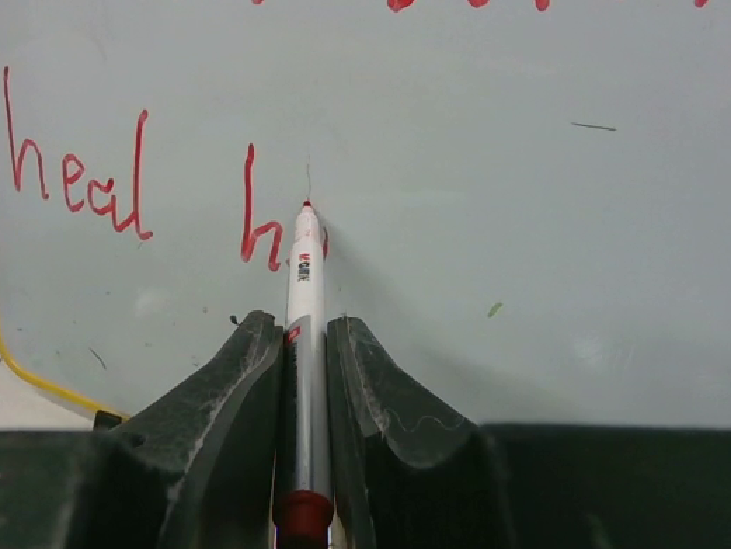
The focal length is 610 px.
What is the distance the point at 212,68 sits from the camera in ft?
0.693

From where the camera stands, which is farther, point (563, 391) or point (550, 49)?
point (563, 391)

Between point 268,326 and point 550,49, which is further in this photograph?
point 550,49

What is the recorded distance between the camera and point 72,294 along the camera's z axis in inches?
11.11

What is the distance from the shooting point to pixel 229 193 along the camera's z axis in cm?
22.6

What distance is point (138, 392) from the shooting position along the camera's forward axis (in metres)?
0.285

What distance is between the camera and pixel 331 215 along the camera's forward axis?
8.36 inches

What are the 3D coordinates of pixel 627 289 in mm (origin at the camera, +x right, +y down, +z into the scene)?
(75, 4, 181)

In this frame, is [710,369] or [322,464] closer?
[322,464]

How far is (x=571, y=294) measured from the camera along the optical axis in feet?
0.617

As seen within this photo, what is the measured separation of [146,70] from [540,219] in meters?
0.153

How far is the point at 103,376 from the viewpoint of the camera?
0.292m

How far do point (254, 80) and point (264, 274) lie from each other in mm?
72

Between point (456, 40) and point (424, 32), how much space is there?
0.033 ft

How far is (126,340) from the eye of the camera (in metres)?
0.277

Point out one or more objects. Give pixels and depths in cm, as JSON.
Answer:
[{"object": "whiteboard", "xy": [595, 267], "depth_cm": 18.3}, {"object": "red marker", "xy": [305, 267], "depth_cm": 17.0}]

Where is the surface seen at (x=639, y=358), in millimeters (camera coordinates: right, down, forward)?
(80, 25, 187)

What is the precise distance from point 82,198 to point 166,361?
8.2cm
